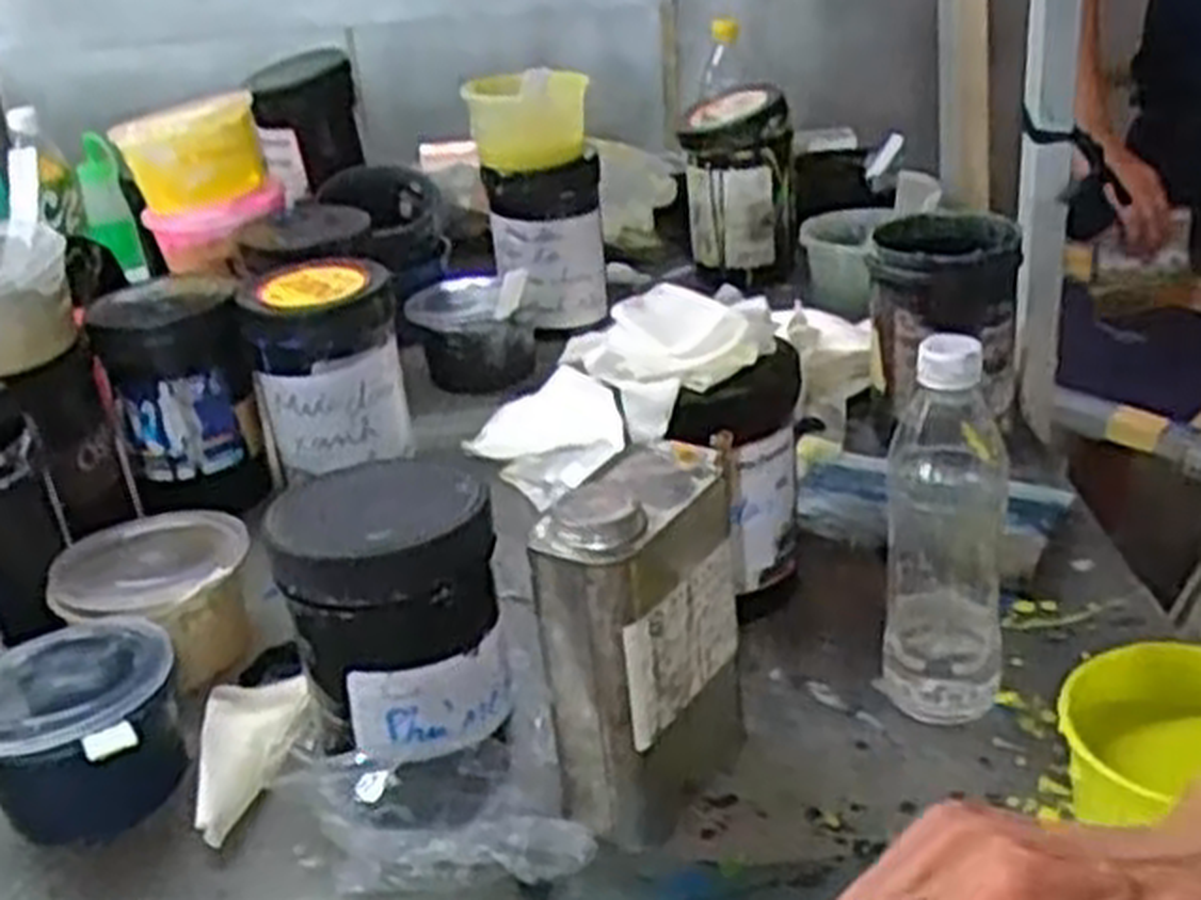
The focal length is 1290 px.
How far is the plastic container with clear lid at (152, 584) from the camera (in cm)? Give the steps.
Opposite edges: (46, 601), (245, 601)
True size ≈ 12.2 cm
Size in the image = 245 − 46 = 199 px
Distance from the camera = focal length × true size / size in the image = 1290 × 12.2 / 199 = 79.1 cm
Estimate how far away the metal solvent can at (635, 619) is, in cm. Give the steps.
Opposite edges: (633, 447), (654, 845)
True size ≈ 19.6 cm
Size in the image = √((654 − 633)² + (845 − 447)²) = 399 px
Distance from the camera = focal length × true size / size in the image = 1290 × 19.6 / 399 = 63.4 cm
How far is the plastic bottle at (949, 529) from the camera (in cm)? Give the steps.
Opposite edges: (956, 333), (936, 725)
True size ≈ 20.3 cm
Size in the image = √((956 − 936)² + (725 − 333)²) = 393 px
Distance from the camera = focal length × true size / size in the image = 1290 × 20.3 / 393 = 66.6 cm
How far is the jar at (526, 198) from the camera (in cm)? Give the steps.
Opposite edges: (524, 70), (569, 332)
True size ≈ 24.8 cm
Size in the image = √((569 − 524)² + (332 − 70)²) = 266 px
Distance from the camera = focal length × true size / size in the image = 1290 × 24.8 / 266 = 120.3 cm
